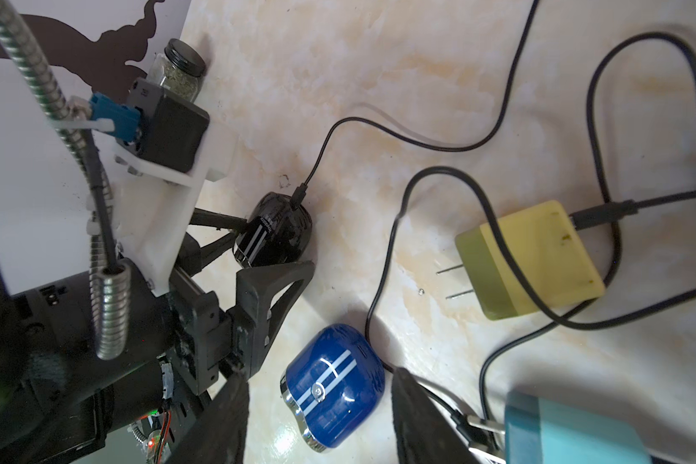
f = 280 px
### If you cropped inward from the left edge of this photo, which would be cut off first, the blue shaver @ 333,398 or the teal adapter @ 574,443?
The blue shaver

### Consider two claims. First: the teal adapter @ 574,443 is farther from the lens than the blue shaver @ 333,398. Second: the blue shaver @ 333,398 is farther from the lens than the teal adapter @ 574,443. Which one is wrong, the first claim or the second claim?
The first claim

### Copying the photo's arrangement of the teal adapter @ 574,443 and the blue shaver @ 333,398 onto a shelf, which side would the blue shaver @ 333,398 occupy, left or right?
Left

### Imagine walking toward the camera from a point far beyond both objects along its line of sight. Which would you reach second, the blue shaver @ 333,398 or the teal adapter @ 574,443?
The teal adapter

